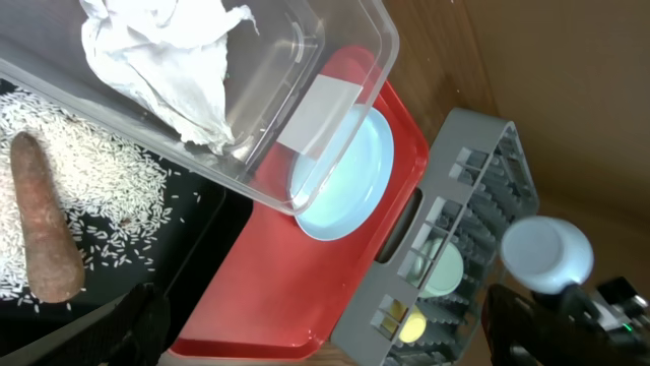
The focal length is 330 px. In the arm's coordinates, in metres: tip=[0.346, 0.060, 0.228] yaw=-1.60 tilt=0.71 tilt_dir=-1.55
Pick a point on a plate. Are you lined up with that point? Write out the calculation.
Plate: pixel (346, 201)
Spot straight below the gripper: (166, 162)
Gap right in the image ≈ 0.250 m
Gap up in the image ≈ -0.147 m
Image right, in the arm's axes = (cos(yaw), sin(yaw)) = (cos(-1.60), sin(-1.60)) = (-0.029, -1.000)
Image up, in the arm's axes = (-sin(yaw), cos(yaw)) = (1.000, -0.029)
Move = gap right × image right + gap up × image up = 0.250 × (-0.029, -1.000) + (-0.147) × (1.000, -0.029) = (-0.154, -0.246) m
New position = tip + move = (0.346, 0.060) + (-0.154, -0.246) = (0.192, -0.186) m
Length of the move = √((-0.154)² + (-0.246)²) = 0.290 m
Lined up (within 0.02 m)? 0.290 ≥ 0.02, so no
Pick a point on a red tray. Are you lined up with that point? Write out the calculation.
Red tray: pixel (280, 290)
Spot straight below the gripper: (166, 162)
Gap right in the image ≈ 0.135 m
Gap up in the image ≈ -0.245 m
Image right, in the arm's axes = (cos(yaw), sin(yaw)) = (cos(-1.60), sin(-1.60)) = (-0.029, -1.000)
Image up, in the arm's axes = (-sin(yaw), cos(yaw)) = (1.000, -0.029)
Move = gap right × image right + gap up × image up = 0.135 × (-0.029, -1.000) + (-0.245) × (1.000, -0.029) = (-0.249, -0.128) m
New position = tip + move = (0.346, 0.060) + (-0.249, -0.128) = (0.097, -0.068) m
Length of the move = √((-0.249)² + (-0.128)²) = 0.280 m
Lined up (within 0.02 m)? 0.280 ≥ 0.02, so no
